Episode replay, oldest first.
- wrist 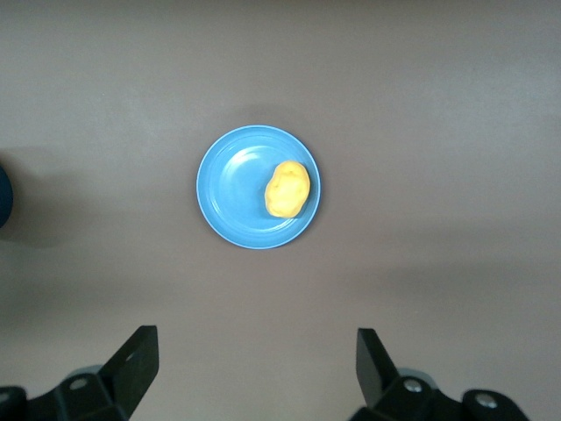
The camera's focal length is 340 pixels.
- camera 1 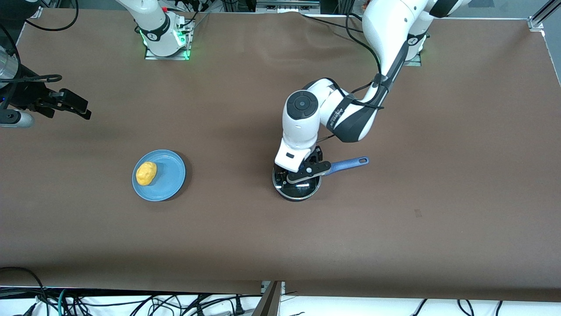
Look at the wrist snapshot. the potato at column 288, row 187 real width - 64 millimeters
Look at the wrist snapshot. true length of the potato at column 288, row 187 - 90 millimeters
